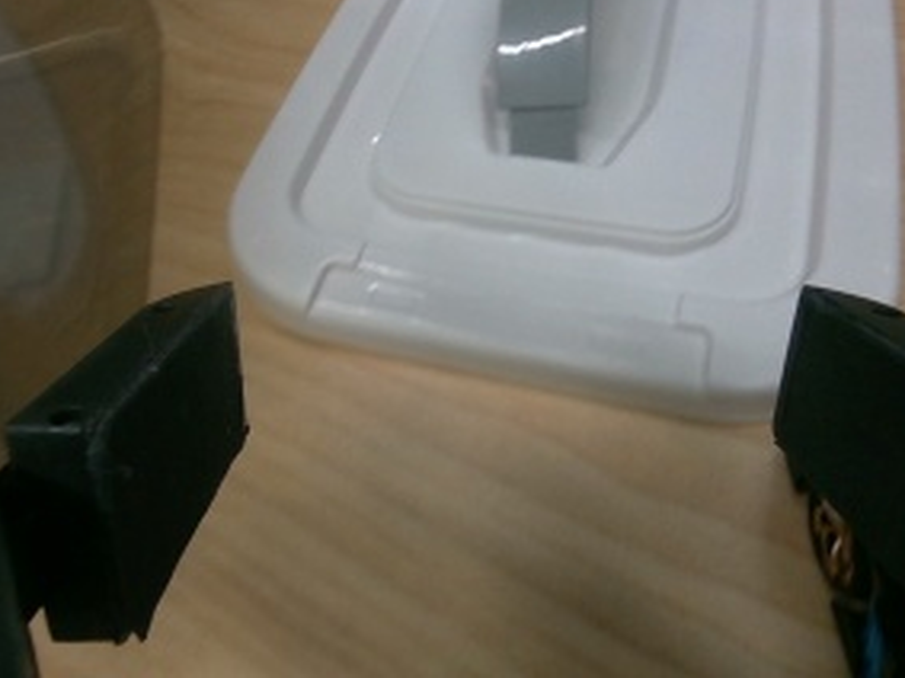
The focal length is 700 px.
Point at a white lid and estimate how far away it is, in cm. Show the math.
Position in the image: (596, 183)
Opposite edges: (247, 166), (900, 166)
Apparent size = 900 - 247 = 653 px
True size ≈ 17.2 cm
Distance from the camera = focal length × true size / apparent size = 700 × 17.2 / 653 = 18.4 cm
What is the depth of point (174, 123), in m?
0.234
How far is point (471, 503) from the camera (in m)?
0.148
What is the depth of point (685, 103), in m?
0.195
